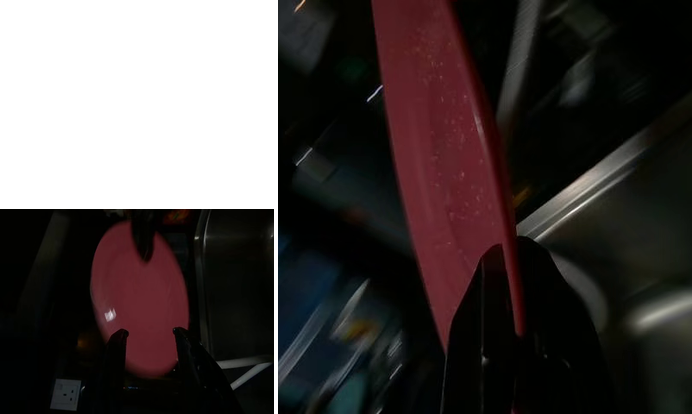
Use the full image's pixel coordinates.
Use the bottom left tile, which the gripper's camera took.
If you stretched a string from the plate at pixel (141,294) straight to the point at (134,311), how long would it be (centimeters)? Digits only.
2.8

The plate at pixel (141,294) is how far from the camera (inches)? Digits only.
10.2

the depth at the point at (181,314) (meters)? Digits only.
0.278

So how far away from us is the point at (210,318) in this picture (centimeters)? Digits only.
46.2

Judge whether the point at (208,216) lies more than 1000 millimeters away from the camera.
No

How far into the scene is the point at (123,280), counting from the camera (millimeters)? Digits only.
245

